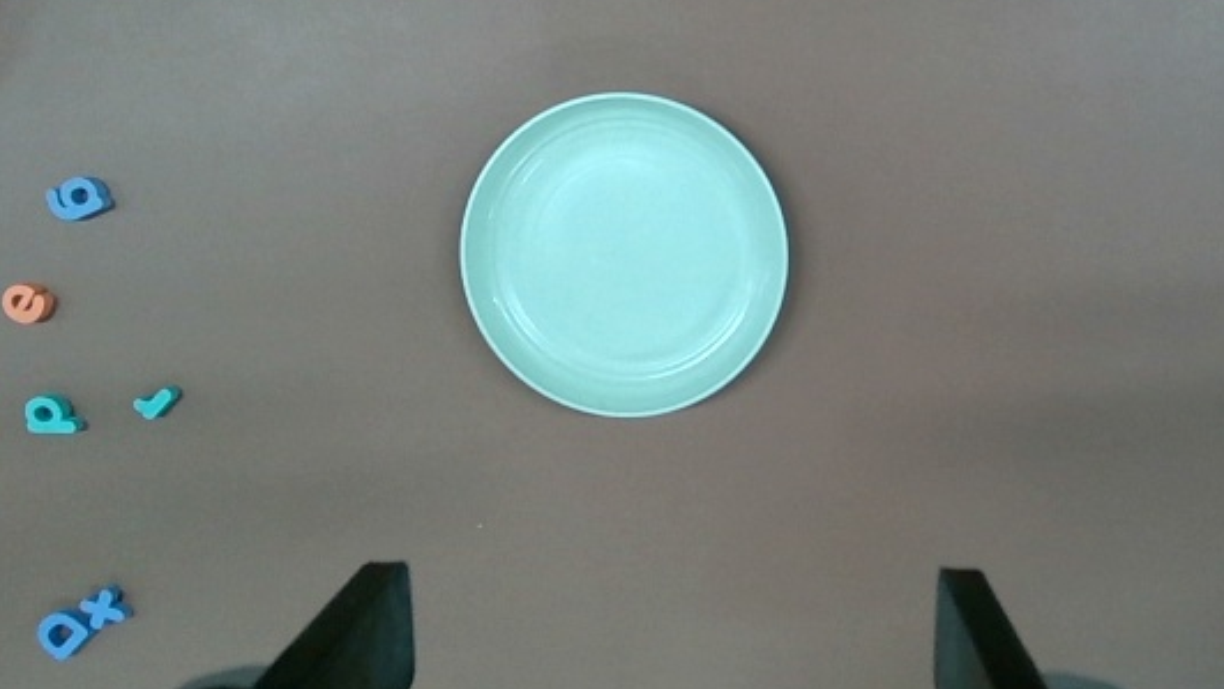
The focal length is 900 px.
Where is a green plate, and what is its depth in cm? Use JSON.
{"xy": [625, 231], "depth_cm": 55.7}
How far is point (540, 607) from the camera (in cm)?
60.5
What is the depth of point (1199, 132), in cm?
55.0
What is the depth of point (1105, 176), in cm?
55.5
